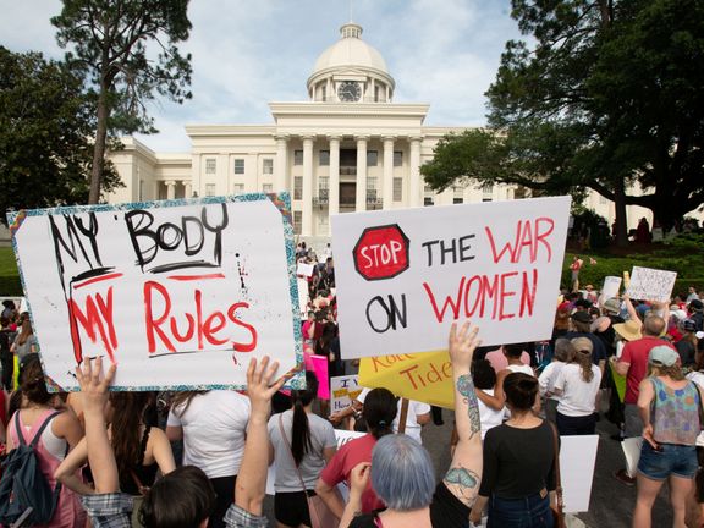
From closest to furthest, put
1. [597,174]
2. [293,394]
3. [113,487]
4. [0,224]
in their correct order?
[113,487]
[293,394]
[597,174]
[0,224]

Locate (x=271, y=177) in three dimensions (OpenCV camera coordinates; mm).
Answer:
(-8548, -9174, 53121)

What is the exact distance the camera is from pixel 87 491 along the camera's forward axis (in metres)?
2.49

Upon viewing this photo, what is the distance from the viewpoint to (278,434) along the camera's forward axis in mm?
3023

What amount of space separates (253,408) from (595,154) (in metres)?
22.5

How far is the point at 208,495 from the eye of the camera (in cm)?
168

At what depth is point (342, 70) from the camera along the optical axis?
62022 millimetres

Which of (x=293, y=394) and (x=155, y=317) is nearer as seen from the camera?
(x=155, y=317)

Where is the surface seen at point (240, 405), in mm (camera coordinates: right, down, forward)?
(-633, 798, 2814)

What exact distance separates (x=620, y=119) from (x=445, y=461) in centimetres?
2008

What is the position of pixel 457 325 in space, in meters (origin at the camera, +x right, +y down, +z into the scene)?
(0.51, 0.30, 2.43)

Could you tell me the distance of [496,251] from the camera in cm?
250

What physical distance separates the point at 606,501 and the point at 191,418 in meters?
3.88

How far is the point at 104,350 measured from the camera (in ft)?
7.10

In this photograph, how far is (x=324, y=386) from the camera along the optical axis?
4.89 metres

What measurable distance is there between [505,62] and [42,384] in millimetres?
24819

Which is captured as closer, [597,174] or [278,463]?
[278,463]

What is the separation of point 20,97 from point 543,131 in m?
26.8

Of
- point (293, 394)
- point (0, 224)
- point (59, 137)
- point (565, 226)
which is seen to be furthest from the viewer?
point (0, 224)

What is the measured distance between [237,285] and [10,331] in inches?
324

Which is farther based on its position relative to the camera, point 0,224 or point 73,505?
point 0,224

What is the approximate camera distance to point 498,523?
2.71 m

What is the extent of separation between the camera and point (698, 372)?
4.50 meters
